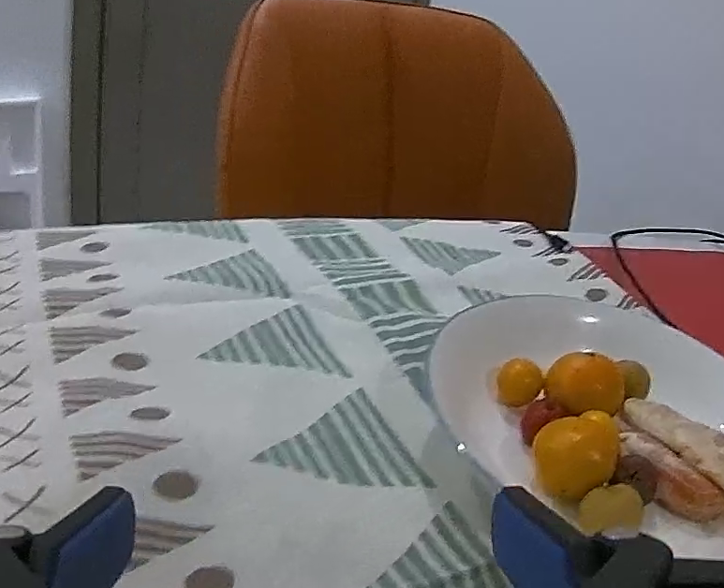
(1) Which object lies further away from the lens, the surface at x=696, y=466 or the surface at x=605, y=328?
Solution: The surface at x=605, y=328 is deeper.
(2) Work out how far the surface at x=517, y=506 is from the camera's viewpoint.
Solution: About 13.3 cm from the camera.
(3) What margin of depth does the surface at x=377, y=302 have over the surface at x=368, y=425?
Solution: I'd say 10.3 cm.
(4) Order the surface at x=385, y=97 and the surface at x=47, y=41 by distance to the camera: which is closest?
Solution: The surface at x=385, y=97 is closer.
